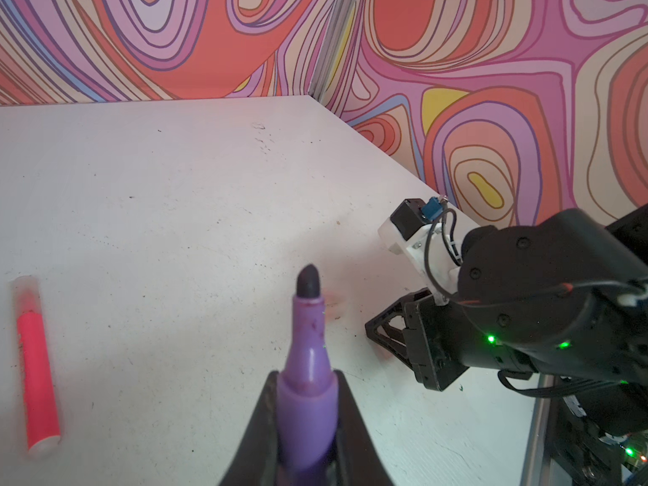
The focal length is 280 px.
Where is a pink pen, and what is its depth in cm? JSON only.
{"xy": [43, 428], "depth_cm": 18.2}
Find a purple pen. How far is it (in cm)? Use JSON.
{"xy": [306, 379], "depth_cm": 6.3}
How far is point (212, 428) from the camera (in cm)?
22.0
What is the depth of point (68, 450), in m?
0.19
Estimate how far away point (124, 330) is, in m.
0.25
